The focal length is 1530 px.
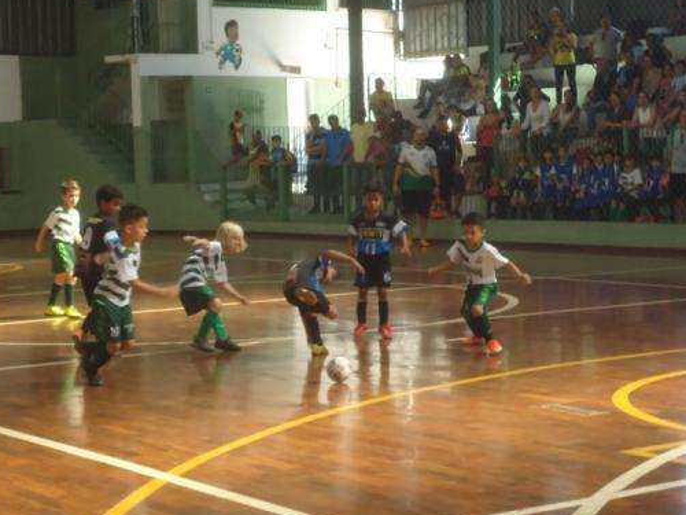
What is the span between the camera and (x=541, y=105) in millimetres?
29251

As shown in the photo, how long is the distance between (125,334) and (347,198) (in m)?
19.6

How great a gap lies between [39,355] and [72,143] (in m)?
24.9

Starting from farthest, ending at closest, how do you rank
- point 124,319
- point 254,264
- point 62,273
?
point 254,264, point 62,273, point 124,319

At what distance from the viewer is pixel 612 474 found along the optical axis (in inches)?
366

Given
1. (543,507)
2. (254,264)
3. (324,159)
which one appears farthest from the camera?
(324,159)

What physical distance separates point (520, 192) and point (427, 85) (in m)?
6.01

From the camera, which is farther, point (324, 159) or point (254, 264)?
point (324, 159)

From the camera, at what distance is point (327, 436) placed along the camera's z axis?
1082 centimetres

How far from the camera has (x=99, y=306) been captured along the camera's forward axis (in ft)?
43.7

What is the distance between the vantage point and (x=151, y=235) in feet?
120

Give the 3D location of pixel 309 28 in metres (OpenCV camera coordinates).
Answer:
(-0.89, -6.07, 40.61)

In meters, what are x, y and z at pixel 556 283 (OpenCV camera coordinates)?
(3.01, 0.37, 21.63)

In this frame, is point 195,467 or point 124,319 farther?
point 124,319

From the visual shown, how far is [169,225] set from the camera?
124ft

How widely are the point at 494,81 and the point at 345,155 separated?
3543 mm

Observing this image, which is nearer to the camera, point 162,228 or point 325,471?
point 325,471

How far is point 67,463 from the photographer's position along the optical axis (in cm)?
1008

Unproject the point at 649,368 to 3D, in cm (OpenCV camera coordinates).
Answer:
(269, 98, 1349)

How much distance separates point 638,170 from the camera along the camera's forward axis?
26934 mm

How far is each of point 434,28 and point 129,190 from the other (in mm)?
9150

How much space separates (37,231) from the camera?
40.1 metres

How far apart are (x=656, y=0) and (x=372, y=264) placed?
19580mm
